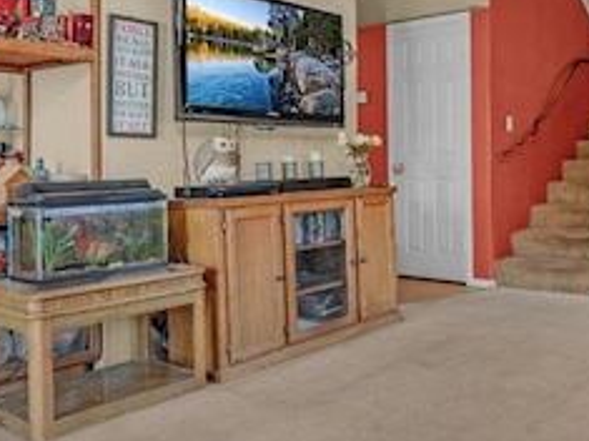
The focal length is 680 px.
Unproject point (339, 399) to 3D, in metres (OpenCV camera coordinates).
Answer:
(0.22, 0.74, 2.98)

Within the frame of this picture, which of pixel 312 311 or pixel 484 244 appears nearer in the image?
pixel 312 311

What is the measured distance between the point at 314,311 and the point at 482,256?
189 centimetres

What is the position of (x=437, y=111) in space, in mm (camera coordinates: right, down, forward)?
(1175, -893, 5447)

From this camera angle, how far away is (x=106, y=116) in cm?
364

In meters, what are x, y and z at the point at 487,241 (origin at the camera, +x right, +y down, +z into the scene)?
(1.51, 0.17, 5.18)

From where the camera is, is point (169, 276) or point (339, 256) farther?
point (339, 256)

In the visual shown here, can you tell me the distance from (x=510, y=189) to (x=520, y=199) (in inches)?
7.6

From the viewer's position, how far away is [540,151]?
5607 millimetres

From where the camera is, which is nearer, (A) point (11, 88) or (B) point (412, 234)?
(A) point (11, 88)

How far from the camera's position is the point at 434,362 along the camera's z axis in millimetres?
3357

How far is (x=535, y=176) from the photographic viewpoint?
5574 mm

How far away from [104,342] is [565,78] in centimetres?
433

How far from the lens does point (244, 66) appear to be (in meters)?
3.93

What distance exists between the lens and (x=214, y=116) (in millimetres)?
3833

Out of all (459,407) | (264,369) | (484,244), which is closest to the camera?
(459,407)

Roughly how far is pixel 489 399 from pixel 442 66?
3298mm

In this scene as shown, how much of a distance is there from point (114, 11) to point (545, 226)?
12.0 ft

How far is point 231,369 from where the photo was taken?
3.39 meters

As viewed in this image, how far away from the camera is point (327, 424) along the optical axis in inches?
108

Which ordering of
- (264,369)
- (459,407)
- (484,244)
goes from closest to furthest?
(459,407)
(264,369)
(484,244)

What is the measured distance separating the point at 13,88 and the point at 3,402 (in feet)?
6.17

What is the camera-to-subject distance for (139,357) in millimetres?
3751
